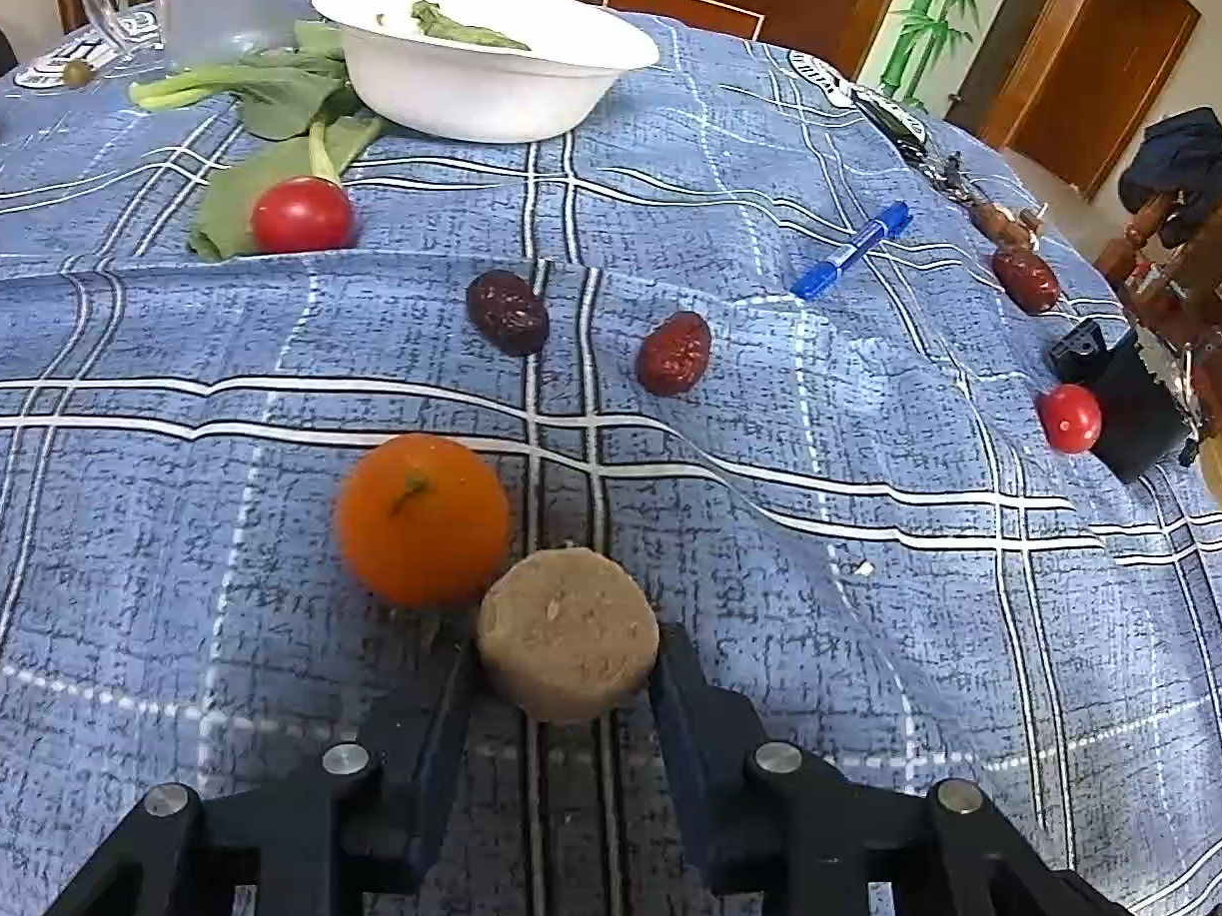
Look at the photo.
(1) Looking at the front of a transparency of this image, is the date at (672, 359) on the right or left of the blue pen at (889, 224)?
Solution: Left.
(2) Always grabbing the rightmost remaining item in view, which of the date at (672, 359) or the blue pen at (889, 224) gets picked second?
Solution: The date.
